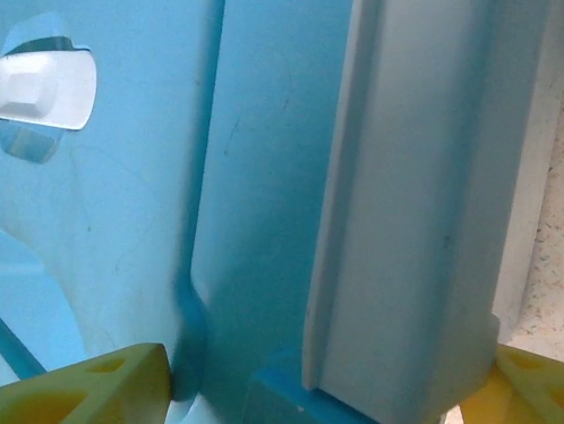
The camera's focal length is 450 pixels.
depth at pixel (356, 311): 7 centimeters
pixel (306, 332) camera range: 7 centimeters
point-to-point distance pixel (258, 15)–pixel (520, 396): 8 centimeters
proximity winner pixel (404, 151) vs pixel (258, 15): pixel (404, 151)
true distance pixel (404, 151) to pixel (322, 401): 4 centimeters
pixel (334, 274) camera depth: 7 centimeters
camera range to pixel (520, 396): 7 centimeters
